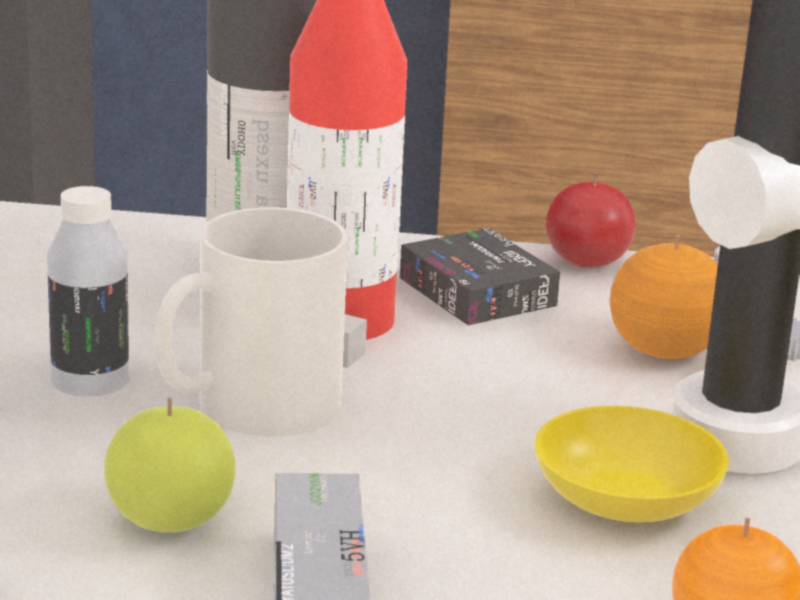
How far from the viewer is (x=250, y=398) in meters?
1.11

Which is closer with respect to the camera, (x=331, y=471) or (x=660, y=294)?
(x=331, y=471)

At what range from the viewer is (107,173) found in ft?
11.07

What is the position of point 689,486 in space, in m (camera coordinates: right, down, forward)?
(0.167, 0.108, 1.074)

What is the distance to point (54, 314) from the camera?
3.759 ft

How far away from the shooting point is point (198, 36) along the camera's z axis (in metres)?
3.30

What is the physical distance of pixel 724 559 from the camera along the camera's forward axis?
0.91m

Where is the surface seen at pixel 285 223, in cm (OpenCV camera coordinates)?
(-7.1, -4.8, 115.8)

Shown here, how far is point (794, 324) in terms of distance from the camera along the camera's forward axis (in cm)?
127.1

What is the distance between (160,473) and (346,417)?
19.5 cm

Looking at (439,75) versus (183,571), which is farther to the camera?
(439,75)

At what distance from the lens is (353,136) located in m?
1.19

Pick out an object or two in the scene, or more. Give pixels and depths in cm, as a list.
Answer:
- bowl [630,462]: 110.1 cm
- bottle [88,297]: 113.2 cm

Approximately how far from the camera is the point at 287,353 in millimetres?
1102

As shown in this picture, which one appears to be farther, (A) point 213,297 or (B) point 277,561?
(A) point 213,297

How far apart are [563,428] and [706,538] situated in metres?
0.18

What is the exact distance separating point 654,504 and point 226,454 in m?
0.23

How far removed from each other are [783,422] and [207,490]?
0.35 metres
